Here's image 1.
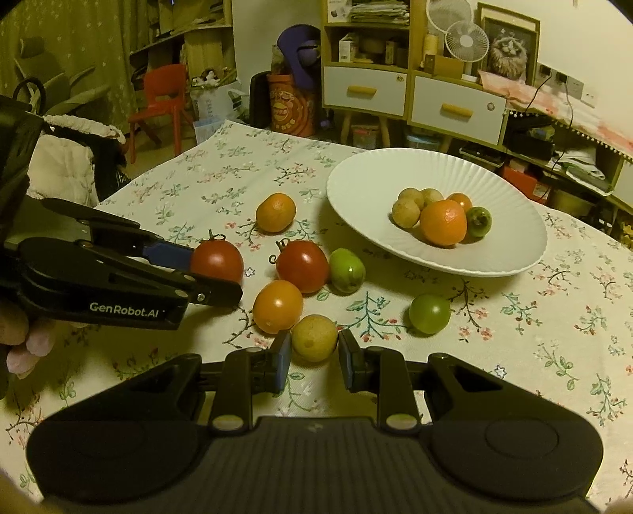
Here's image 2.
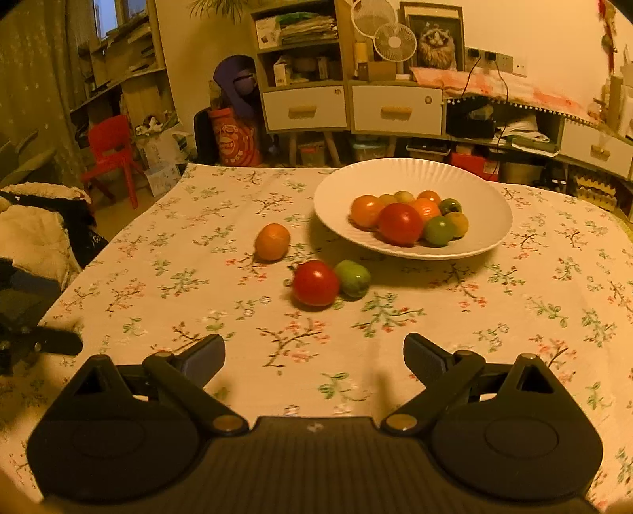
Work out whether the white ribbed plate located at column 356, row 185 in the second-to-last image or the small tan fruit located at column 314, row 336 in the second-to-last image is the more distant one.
the white ribbed plate
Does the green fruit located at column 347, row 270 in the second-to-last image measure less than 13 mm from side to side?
no
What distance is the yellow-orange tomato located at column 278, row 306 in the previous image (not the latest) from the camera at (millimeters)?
176 mm
